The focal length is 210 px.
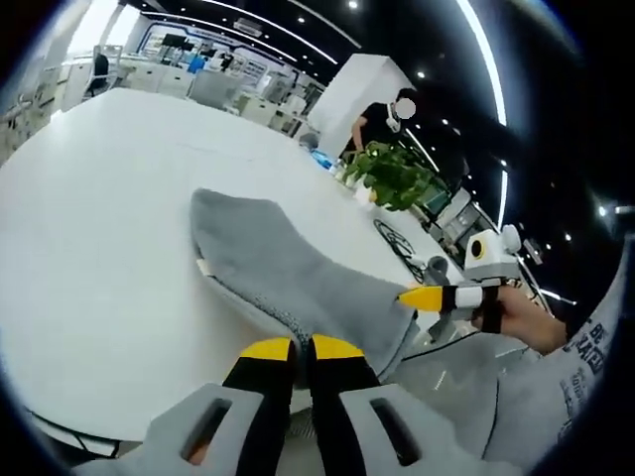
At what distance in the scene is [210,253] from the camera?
236mm

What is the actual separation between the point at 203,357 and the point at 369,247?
0.523 m

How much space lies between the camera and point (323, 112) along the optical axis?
3204mm

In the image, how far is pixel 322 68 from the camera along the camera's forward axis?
14.349 feet

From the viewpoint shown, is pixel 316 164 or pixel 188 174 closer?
pixel 188 174

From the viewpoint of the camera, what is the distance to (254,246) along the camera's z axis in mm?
285

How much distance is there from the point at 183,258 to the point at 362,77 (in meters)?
3.805

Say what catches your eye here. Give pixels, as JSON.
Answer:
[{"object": "grey towel", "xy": [289, 278]}, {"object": "white table", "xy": [89, 199]}]

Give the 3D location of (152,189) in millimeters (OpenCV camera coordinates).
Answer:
(-262, -86, 269)

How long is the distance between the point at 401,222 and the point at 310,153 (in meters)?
0.662

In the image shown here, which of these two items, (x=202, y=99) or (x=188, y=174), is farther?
(x=202, y=99)

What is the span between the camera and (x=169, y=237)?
236 millimetres

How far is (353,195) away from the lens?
0.926 metres

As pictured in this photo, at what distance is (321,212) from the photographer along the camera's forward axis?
576mm

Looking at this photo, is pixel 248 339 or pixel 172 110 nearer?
pixel 248 339

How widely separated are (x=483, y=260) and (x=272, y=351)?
27.1 centimetres

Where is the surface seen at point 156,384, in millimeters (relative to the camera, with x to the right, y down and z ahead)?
(-136, 125, 114)

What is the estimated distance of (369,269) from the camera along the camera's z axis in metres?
0.498
